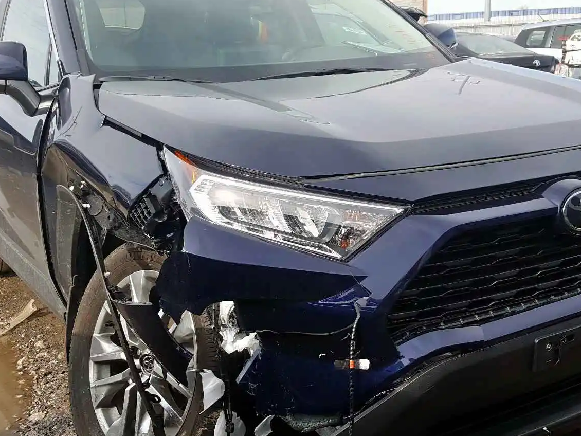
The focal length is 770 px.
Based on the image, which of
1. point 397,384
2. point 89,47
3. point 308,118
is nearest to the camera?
point 397,384

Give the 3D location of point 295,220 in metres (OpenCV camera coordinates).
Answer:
(0.01, 0.01, 1.89)

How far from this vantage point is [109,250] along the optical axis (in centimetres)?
250

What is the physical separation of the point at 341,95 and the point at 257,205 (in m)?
0.78

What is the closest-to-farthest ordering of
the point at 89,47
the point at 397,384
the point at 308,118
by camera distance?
1. the point at 397,384
2. the point at 308,118
3. the point at 89,47

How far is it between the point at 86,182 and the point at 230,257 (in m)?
0.79

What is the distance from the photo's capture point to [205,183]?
1969mm

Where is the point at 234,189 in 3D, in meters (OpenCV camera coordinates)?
(-0.14, -0.07, 1.94)

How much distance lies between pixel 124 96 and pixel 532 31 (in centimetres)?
1280

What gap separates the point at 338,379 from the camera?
1841 mm

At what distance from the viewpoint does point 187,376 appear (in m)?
2.12

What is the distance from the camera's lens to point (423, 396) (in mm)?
1822

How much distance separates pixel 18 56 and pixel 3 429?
1.51m

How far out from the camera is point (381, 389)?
1.83m

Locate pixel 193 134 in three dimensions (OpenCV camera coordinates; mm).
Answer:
(-259, -222, 2063)

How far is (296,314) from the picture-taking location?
1.83 m

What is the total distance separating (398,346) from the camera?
184 centimetres

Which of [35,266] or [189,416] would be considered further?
[35,266]

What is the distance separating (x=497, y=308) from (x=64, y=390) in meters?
2.26

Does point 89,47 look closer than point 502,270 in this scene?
No

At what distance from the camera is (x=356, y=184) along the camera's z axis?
6.21 feet

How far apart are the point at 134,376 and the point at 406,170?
1.08 metres

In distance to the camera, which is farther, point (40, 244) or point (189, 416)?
point (40, 244)
